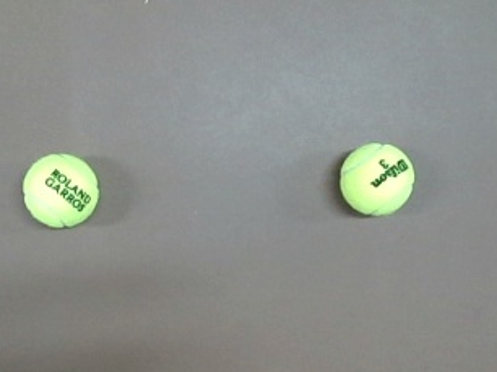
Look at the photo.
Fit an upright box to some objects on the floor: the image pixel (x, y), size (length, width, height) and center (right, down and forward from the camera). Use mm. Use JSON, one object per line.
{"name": "yellow tennis ball", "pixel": [59, 190], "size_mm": [63, 61, 61], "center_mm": [-171, 4, 581]}
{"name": "yellow tennis ball", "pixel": [375, 179], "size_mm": [64, 62, 61], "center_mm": [118, -7, 608]}

